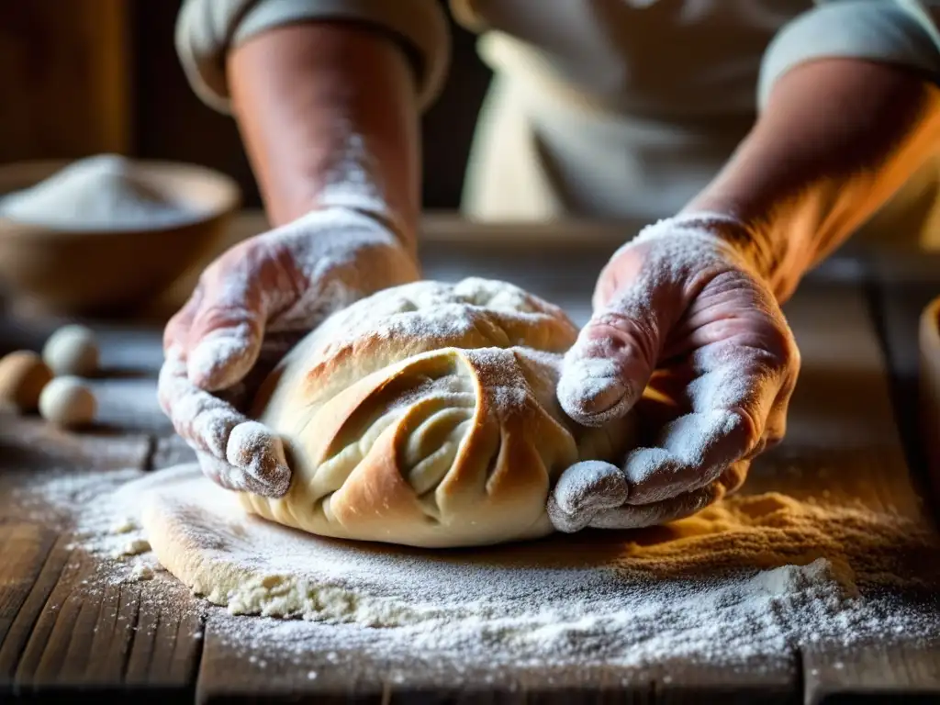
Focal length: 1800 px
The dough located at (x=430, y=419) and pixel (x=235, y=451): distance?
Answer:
Approx. 9.9 centimetres.
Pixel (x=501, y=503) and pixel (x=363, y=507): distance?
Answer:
Approx. 6.8 centimetres.
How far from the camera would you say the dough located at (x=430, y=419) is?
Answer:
Approx. 89.4 centimetres.
